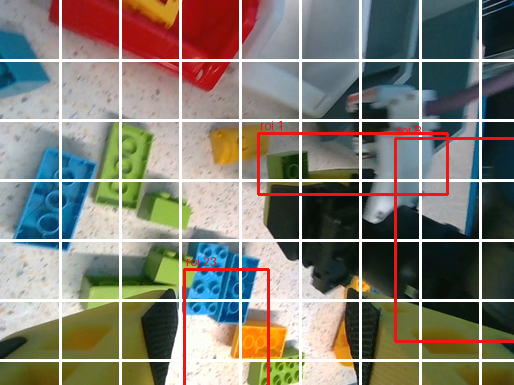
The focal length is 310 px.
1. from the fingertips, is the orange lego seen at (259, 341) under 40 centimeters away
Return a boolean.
True
